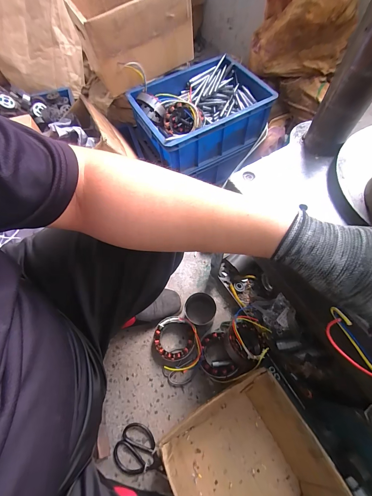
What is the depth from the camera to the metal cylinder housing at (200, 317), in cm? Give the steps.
Edge pixels: (200, 292), (200, 337)
True span across the view ≈ 13.1 cm
Apparent span = 337 - 292 = 45 px
Focal length ≈ 240 px
Depth = focal length × true span / apparent span = 240 × 13.1 / 45 = 69.9 cm
